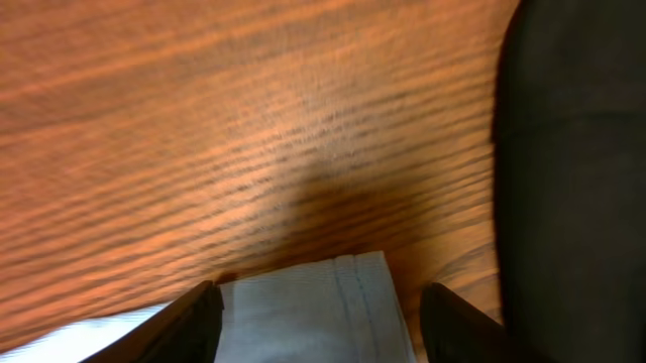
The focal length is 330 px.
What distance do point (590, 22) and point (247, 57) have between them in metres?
0.107

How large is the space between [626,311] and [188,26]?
162 millimetres

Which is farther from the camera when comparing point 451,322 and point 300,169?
point 300,169

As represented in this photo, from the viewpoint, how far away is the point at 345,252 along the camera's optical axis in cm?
10.7

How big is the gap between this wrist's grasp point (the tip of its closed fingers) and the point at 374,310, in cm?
2.2

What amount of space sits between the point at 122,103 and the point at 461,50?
0.117 metres

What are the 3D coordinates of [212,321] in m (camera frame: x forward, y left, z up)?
(0.089, 0.029, -0.038)

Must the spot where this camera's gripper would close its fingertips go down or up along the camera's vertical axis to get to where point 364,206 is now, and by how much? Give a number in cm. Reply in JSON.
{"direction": "up", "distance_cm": 2.6}

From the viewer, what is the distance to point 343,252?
0.353 feet

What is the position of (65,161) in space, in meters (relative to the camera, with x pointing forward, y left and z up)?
(0.112, 0.088, 0.006)

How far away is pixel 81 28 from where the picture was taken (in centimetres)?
11.4

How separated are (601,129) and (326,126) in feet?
0.266

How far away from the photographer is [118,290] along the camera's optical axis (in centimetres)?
10.9

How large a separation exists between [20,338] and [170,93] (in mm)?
96

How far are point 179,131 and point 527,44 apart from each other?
116mm

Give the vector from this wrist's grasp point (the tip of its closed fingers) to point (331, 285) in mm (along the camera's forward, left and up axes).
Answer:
(12, -4, 0)

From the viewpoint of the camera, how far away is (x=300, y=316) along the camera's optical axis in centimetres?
10.6

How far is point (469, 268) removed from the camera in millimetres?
106

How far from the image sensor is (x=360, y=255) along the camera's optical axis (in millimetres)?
107

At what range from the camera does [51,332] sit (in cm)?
10.9

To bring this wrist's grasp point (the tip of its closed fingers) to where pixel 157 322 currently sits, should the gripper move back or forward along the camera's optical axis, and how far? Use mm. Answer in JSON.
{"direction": "back", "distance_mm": 28}

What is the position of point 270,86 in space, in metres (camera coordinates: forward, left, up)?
(0.111, 0.017, 0.032)

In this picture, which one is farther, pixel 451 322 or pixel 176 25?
pixel 176 25

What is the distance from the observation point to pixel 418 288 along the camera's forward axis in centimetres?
10.6
